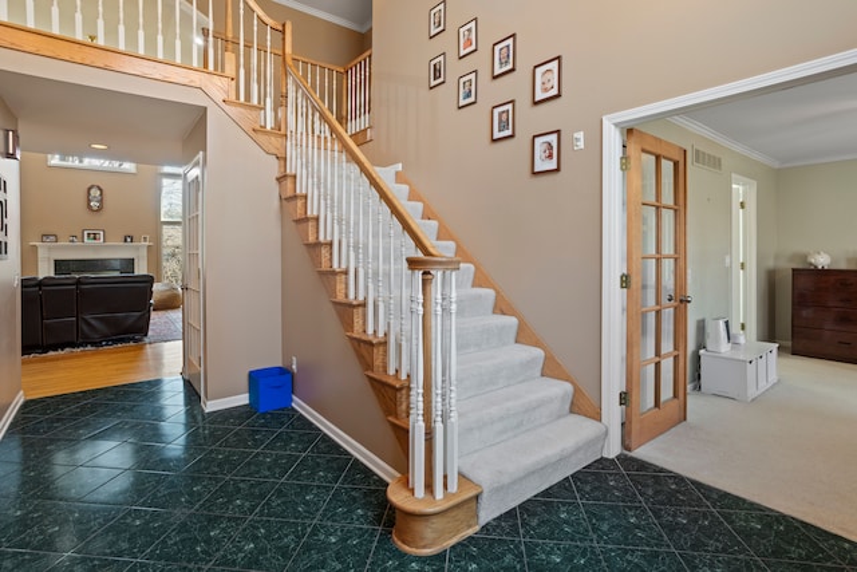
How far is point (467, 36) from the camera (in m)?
3.408
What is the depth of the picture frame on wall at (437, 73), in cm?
372.6
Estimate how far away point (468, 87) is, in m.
3.431
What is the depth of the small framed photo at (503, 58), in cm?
310.7
